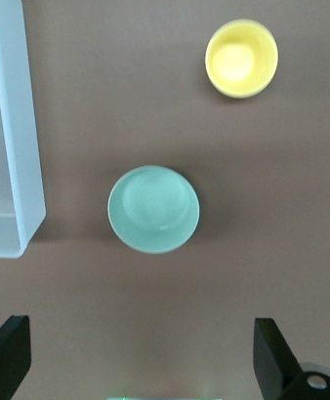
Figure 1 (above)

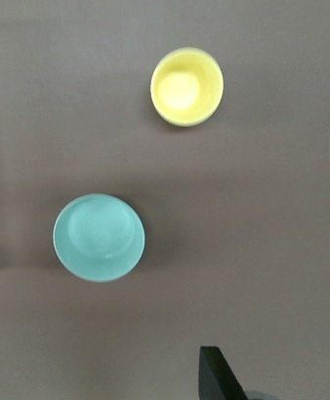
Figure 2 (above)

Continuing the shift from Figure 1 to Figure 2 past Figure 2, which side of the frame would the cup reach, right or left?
left
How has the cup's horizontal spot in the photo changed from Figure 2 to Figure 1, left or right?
right
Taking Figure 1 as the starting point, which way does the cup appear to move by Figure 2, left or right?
left
